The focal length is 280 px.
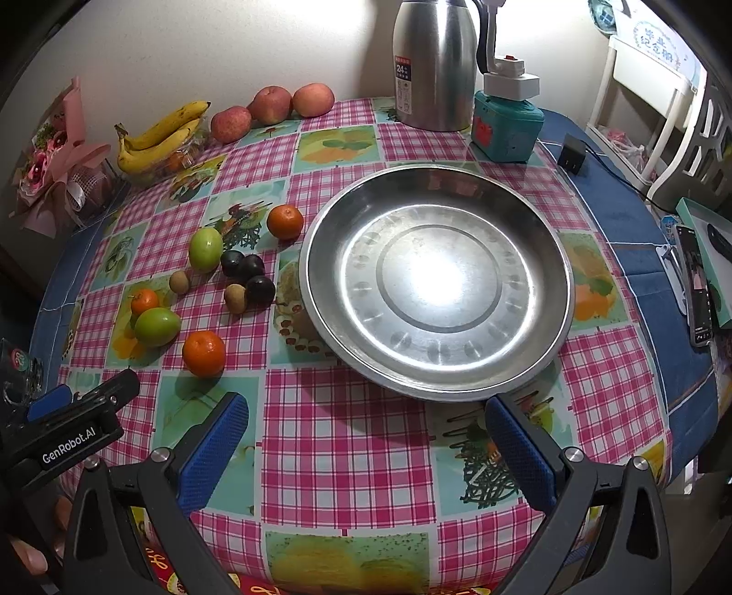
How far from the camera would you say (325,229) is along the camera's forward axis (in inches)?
9.40

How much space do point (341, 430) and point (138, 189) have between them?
0.587 meters

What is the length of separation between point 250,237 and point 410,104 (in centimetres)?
29.7

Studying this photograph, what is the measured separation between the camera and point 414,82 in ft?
0.941

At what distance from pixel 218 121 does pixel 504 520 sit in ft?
2.087

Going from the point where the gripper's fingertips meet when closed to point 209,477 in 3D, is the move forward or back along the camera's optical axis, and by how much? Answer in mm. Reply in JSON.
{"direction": "back", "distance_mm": 61}

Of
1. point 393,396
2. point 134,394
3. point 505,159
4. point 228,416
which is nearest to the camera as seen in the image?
point 228,416

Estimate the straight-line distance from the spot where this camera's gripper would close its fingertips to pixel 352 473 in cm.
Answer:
8.4

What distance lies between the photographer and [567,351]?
19.5 cm

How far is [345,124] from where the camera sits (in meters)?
0.373

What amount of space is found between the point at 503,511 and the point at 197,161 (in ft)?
2.084

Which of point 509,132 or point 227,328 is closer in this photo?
point 227,328

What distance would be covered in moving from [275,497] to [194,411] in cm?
10.3

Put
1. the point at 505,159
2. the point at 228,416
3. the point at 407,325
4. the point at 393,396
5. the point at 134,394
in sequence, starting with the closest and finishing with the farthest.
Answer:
the point at 228,416 < the point at 134,394 < the point at 393,396 < the point at 407,325 < the point at 505,159

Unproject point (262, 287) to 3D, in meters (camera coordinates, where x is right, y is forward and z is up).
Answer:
(-0.088, 0.228, 0.023)

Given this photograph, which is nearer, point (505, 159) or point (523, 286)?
point (523, 286)

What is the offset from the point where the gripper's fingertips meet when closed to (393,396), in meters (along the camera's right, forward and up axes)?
(0.019, 0.068, -0.022)

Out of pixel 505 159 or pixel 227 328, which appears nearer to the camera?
pixel 227 328

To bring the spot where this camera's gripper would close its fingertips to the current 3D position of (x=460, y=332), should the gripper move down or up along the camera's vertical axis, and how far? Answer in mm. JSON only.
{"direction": "up", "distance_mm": 22}

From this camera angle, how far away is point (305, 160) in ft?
1.087

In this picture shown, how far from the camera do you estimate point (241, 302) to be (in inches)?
9.06

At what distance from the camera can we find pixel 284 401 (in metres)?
0.203

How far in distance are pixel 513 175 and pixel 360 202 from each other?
211mm

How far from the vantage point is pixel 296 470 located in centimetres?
17.4

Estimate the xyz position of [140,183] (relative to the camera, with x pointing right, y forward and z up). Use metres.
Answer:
(-0.442, 0.374, 0.257)

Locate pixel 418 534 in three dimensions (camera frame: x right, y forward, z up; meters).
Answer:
(0.036, 0.144, -0.148)

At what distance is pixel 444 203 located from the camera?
0.271 metres
